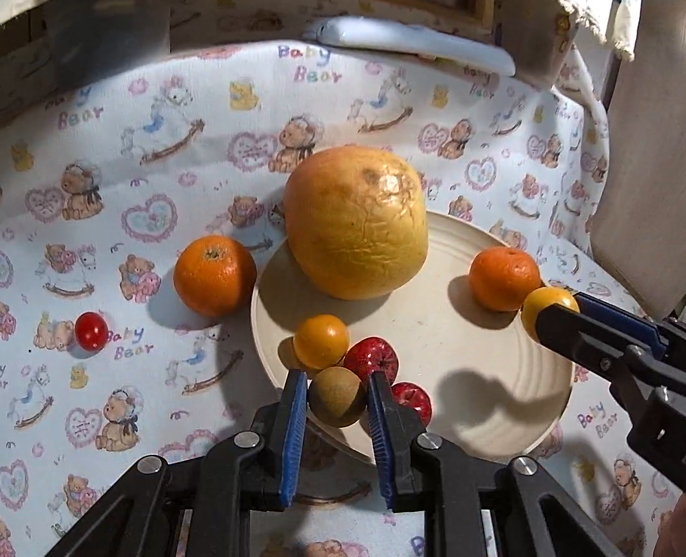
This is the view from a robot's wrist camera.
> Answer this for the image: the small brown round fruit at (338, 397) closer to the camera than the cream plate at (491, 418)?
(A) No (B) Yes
(B)
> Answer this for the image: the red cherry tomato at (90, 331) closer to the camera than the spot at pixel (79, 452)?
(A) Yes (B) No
(B)
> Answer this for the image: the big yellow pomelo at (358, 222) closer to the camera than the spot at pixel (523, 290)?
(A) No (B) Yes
(B)
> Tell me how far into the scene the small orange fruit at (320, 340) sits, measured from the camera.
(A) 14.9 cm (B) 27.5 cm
(A)
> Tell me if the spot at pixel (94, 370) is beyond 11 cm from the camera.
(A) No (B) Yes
(B)
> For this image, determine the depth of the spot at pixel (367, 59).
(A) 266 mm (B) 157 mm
(B)
